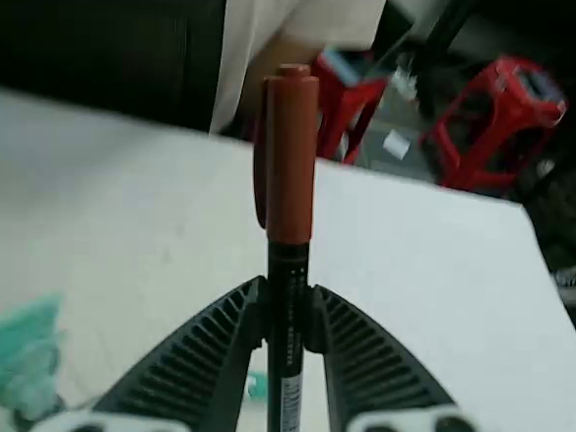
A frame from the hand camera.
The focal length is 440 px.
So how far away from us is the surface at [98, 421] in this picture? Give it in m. 0.077
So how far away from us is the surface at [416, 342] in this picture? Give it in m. 0.413
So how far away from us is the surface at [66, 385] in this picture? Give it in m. 0.310
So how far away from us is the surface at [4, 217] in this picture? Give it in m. 0.354
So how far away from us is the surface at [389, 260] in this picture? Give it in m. 0.453
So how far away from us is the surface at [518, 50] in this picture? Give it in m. 1.843
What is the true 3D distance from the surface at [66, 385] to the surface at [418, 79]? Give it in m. 1.886
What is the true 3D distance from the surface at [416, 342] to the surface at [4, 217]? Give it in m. 0.365
